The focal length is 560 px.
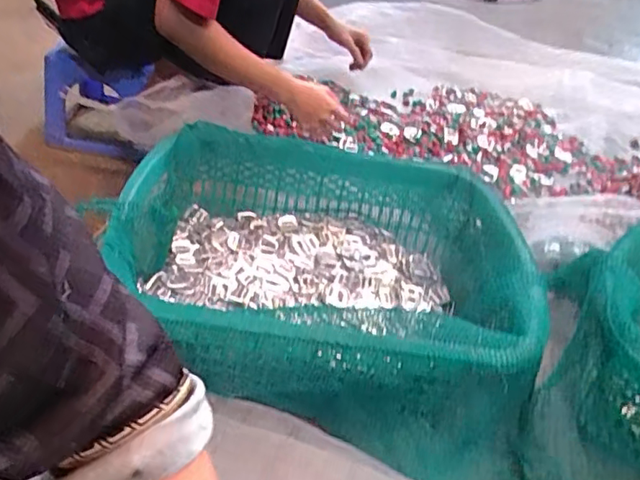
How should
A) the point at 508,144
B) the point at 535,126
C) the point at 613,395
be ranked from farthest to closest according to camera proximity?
1. the point at 535,126
2. the point at 508,144
3. the point at 613,395

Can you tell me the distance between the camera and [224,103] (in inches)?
40.52

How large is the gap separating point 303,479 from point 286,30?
0.87 m

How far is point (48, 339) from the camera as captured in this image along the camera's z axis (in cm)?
20.5

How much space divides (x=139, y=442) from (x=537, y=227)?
0.82 m

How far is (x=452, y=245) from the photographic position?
82.3 centimetres

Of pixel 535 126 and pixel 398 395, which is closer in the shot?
pixel 398 395

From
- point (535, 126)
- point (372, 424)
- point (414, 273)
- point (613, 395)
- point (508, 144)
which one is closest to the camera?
point (372, 424)

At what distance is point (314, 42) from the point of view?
143.1 cm

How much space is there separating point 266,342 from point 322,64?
109.6 cm

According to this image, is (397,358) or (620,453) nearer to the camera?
(397,358)

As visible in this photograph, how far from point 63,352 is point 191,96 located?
891mm

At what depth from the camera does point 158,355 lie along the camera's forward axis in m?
0.27

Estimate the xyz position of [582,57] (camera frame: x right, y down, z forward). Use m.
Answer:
(0.747, -0.521, 1.683)

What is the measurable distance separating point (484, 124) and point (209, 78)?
58.9 centimetres

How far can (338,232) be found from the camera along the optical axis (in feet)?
2.46

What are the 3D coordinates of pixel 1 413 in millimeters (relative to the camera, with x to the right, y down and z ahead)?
(-119, 65, 199)

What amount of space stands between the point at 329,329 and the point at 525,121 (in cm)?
104.3

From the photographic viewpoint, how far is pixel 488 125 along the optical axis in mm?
1242

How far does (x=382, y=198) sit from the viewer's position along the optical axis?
0.81m

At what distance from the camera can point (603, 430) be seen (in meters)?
0.65

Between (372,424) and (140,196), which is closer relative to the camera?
(372,424)

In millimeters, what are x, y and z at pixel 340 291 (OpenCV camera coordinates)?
(24, 62, 681)
